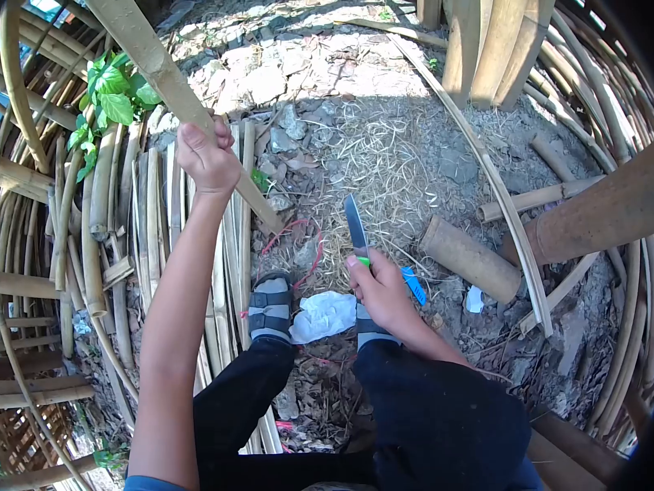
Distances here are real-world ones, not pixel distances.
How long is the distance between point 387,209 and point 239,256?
384 millimetres

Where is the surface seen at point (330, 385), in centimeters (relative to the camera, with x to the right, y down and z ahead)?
(1.6, 34.4, 55.2)

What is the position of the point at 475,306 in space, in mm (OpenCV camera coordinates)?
(353, 137, 506)

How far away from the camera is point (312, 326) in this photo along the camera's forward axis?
55.6 cm

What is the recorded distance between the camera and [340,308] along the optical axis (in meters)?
0.57

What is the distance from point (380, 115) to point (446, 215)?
32.6cm

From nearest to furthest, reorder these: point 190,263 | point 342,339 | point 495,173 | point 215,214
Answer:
point 190,263 → point 215,214 → point 495,173 → point 342,339

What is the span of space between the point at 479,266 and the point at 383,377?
31.6 centimetres

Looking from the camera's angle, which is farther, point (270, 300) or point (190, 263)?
point (270, 300)

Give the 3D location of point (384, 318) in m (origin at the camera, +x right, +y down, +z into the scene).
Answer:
(0.073, 0.090, 0.300)

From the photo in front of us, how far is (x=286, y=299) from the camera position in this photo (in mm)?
547

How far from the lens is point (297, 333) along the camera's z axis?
530 millimetres

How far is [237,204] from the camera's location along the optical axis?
609mm

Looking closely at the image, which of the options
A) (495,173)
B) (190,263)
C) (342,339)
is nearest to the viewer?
(190,263)

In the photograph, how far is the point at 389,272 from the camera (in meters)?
0.32

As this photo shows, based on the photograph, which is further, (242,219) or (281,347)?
(242,219)

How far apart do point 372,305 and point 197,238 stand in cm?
22.7

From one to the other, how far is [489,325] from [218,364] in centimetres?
68.9

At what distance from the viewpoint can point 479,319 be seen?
51.6 cm

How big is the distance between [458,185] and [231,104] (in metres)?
0.76

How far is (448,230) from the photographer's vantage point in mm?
487

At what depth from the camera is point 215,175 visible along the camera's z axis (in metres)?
0.27

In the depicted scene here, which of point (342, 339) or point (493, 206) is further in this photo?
point (342, 339)
